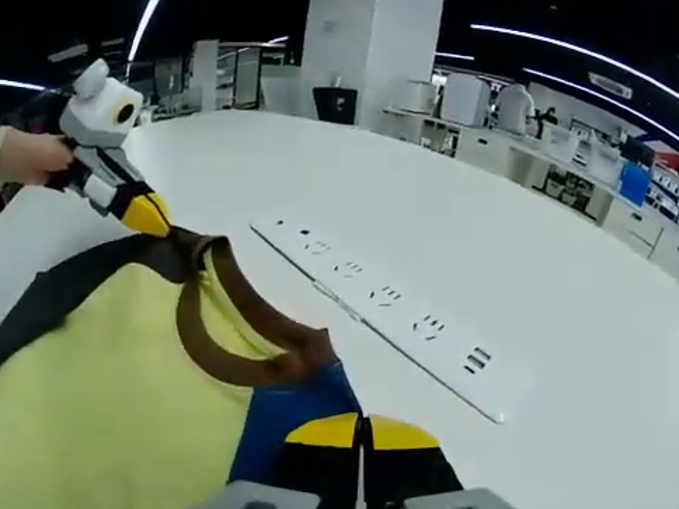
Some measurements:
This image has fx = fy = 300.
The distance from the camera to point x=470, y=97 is 179.4 centimeters.
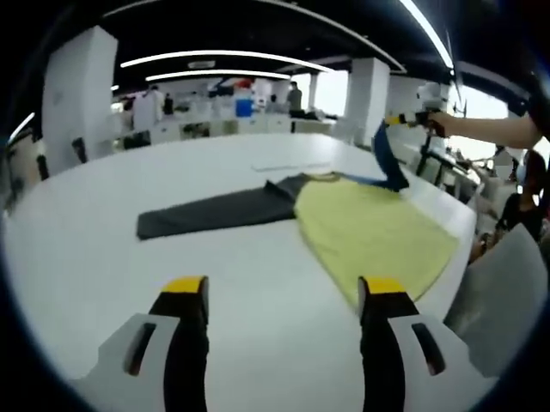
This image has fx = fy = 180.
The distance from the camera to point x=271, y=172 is 54.8 centimeters.
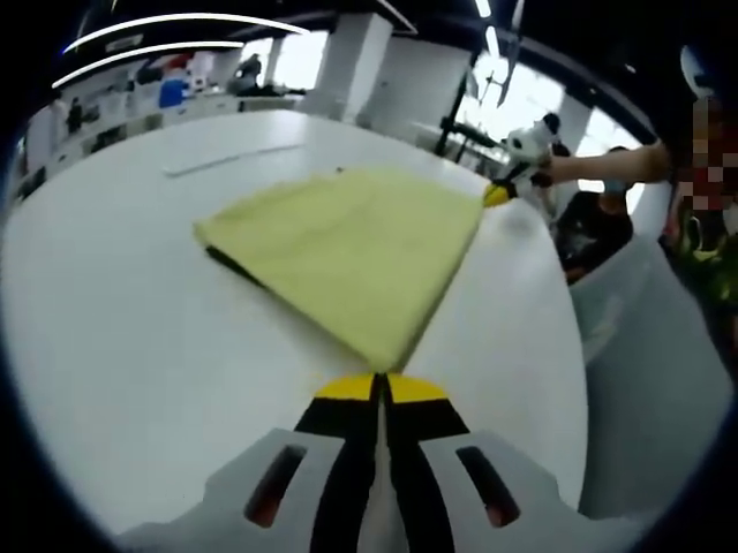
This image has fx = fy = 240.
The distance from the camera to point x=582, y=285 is 28.7 centimeters.
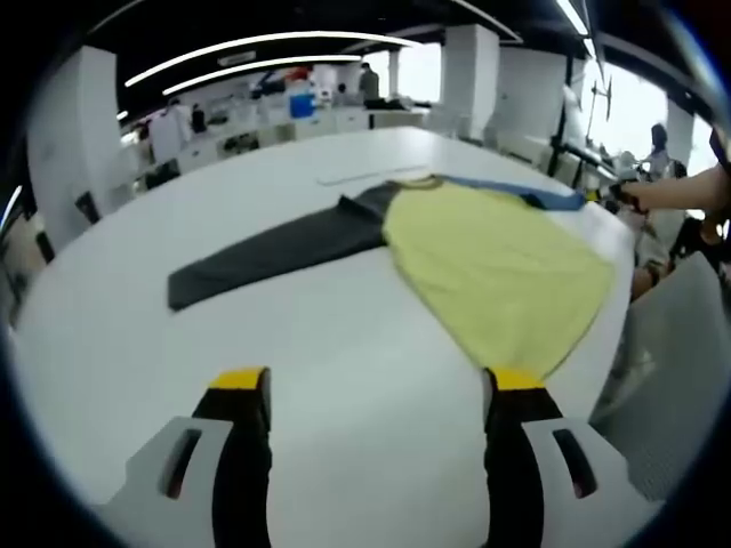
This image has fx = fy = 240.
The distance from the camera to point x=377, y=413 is 16.0 centimeters.
